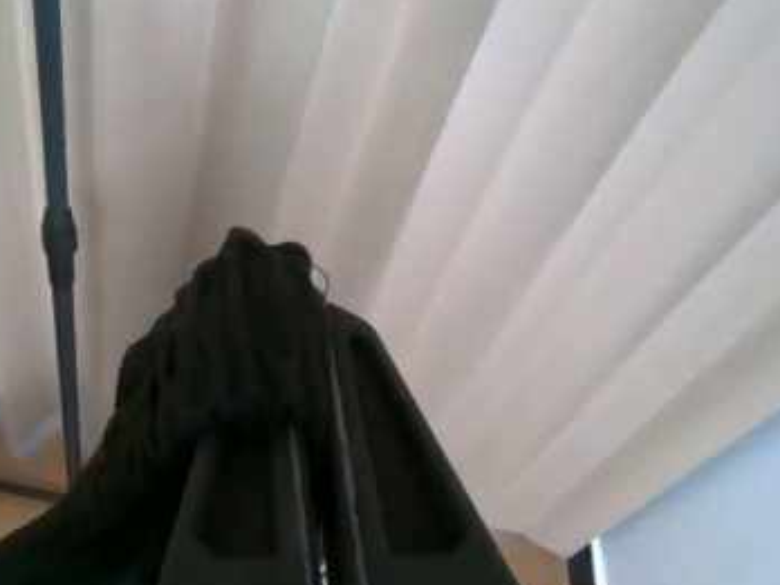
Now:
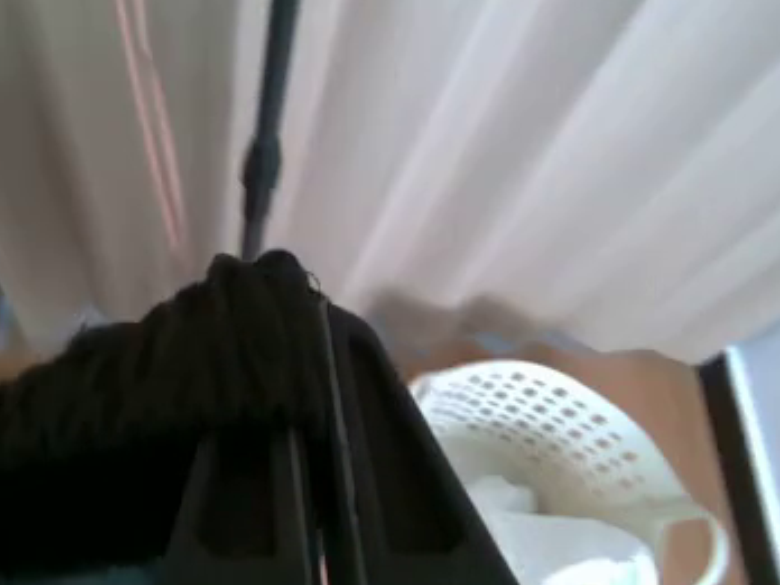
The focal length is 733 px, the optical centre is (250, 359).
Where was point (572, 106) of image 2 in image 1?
[386, 259]
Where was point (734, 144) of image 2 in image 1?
[542, 322]
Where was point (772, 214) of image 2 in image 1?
[597, 400]
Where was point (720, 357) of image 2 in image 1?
[586, 550]
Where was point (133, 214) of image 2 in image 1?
[20, 306]
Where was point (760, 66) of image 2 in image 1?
[543, 248]
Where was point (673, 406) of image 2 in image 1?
out of view
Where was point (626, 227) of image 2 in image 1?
[467, 393]
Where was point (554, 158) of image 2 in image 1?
[382, 308]
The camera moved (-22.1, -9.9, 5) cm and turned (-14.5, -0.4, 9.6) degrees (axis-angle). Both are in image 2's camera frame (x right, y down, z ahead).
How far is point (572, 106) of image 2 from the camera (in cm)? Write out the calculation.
Match in image 1: (386, 259)
Lens distortion: small
Without the rotation = (386, 259) rotated by (14.5, 0.4, -9.6) degrees = (365, 35)
Shift in x = 365 - 572 = -207 px
Pixels from centre = 365 - 250 = 115 px
Depth = (focal length * move right - pixels from centre * move ahead) / shift = (733 * (-22.1) - 115 * 5) / (-207) = (-16199.3 - 575) / (-207) = -16774.3 / (-207) = 81.0 cm
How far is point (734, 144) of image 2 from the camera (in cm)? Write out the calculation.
Match in image 1: (542, 322)
Lens distortion: small
Without the rotation = (542, 322) rotated by (14.5, 0.4, -9.6) degrees = (537, 77)
Shift in x = 537 - 734 = -197 px
Pixels from centre = 537 - 250 = 287 px
Depth = (focal length * move right - pixels from centre * move ahead) / shift = (733 * (-22.1) - 287 * 5) / (-197) = (-16199.3 - 1435) / (-197) = -17634.3 / (-197) = 89.5 cm
